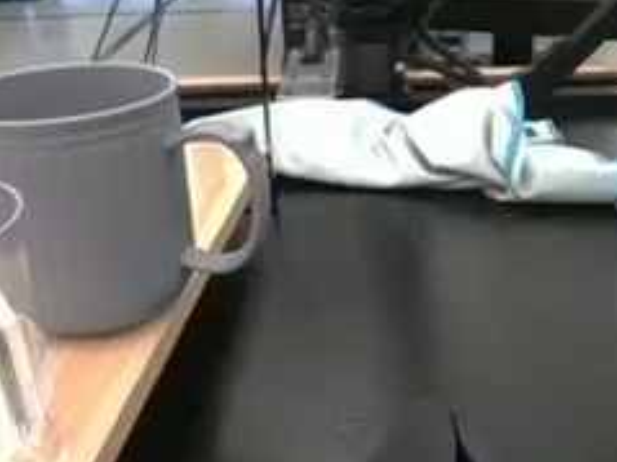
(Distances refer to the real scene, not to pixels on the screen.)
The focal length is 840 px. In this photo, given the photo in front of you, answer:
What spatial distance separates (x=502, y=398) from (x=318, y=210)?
0.764 ft

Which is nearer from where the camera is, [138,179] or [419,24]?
[138,179]

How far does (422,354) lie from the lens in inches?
15.33

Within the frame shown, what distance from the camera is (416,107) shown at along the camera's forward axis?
0.729 meters

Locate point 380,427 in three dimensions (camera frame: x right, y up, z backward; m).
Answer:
(0.030, -0.081, -0.339)

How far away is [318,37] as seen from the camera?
0.737m

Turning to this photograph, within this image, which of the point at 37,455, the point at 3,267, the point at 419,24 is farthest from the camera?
the point at 419,24

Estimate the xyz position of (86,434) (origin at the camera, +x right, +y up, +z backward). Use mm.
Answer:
(-74, -68, -279)

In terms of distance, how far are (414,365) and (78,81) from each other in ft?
0.623

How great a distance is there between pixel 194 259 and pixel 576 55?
0.492 meters

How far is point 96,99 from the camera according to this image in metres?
0.352

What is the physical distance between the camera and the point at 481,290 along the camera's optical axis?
44.5 centimetres

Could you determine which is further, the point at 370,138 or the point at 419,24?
the point at 419,24

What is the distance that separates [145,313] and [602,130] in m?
0.468

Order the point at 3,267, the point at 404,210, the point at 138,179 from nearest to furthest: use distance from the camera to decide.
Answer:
the point at 3,267 → the point at 138,179 → the point at 404,210

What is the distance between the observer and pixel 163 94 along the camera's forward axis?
1.049 ft

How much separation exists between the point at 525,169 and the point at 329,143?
5.64 inches

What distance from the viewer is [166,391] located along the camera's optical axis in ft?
1.242

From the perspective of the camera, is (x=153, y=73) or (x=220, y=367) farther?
(x=220, y=367)

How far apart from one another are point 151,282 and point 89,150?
6.1 cm

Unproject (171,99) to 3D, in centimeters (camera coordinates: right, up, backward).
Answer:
(-5.1, 4.9, -32.4)

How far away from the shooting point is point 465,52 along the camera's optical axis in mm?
1019

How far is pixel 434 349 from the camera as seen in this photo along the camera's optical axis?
1.291 feet
